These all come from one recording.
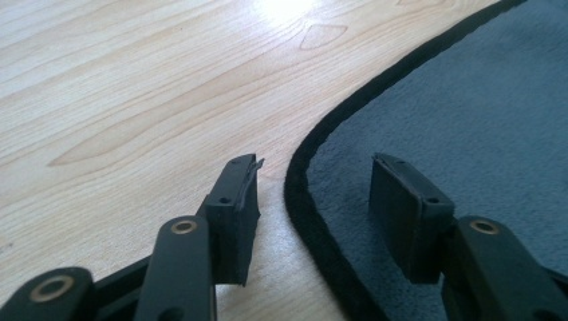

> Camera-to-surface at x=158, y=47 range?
The surface at x=158, y=47 appears at a camera distance of 15.0 centimeters.
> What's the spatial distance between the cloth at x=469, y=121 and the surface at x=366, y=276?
A string stretched from the cloth at x=469, y=121 to the surface at x=366, y=276 would measure 7.9 centimeters.
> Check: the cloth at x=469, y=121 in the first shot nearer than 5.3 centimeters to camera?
no
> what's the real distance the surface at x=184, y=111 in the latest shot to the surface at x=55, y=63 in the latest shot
In the real scene, the surface at x=184, y=111 in the latest shot and the surface at x=55, y=63 in the latest shot are separated by 7.4 centimeters, point to point.
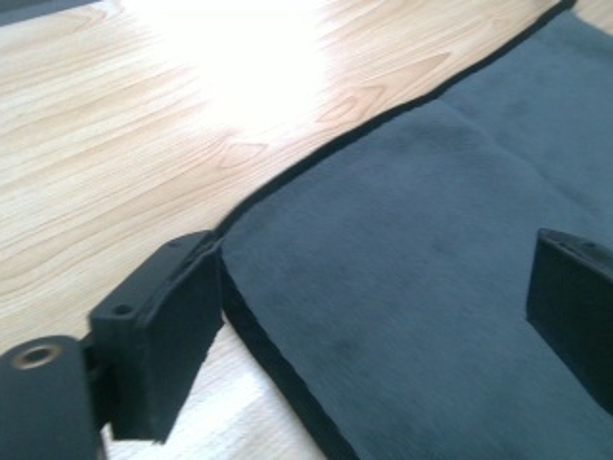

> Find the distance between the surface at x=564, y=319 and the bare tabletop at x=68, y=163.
The segment joining the surface at x=564, y=319 and the bare tabletop at x=68, y=163 has a length of 23.7 centimeters.
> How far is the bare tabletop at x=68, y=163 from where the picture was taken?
The bare tabletop at x=68, y=163 appears at a camera distance of 22.8 centimeters.
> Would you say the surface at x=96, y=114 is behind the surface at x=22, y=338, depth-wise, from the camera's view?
yes
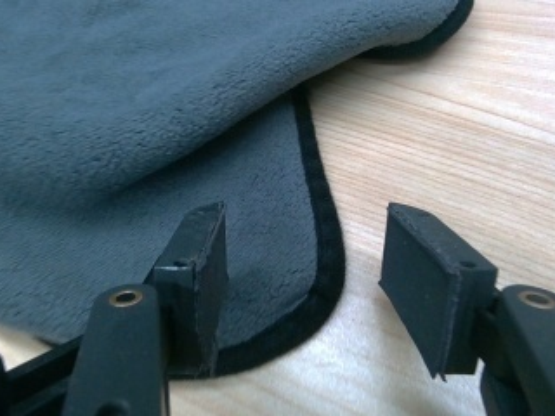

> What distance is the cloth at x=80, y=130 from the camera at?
The depth of the cloth at x=80, y=130 is 12.1 centimeters.
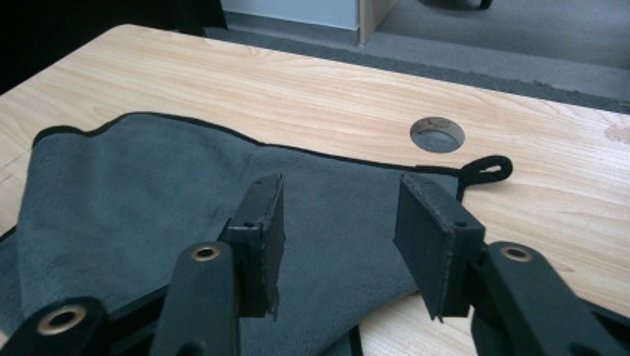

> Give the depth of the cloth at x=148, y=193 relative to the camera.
The camera is separated from the cloth at x=148, y=193 by 29.8 centimeters.
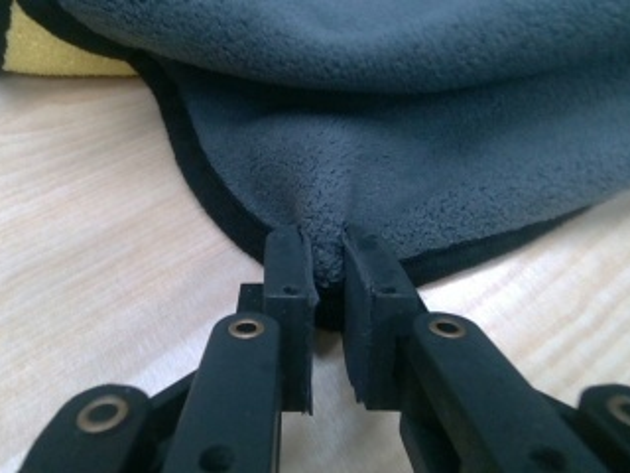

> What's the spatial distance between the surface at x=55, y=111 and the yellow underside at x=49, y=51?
The vector from the surface at x=55, y=111 to the yellow underside at x=49, y=51 has a length of 2.1 centimeters.
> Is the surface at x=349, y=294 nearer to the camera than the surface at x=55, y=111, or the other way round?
For the surface at x=55, y=111 versus the surface at x=349, y=294, closer to the camera is the surface at x=349, y=294.
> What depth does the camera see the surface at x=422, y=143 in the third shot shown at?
The photo places the surface at x=422, y=143 in the third shot shown at a depth of 14.4 centimeters.
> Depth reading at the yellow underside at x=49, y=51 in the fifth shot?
The camera is separated from the yellow underside at x=49, y=51 in the fifth shot by 14.3 centimeters.
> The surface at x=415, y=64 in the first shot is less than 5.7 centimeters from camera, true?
no
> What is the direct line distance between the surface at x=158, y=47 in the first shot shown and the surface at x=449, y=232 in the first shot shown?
The 3D distance between the surface at x=158, y=47 in the first shot shown and the surface at x=449, y=232 in the first shot shown comes to 15.3 centimeters.
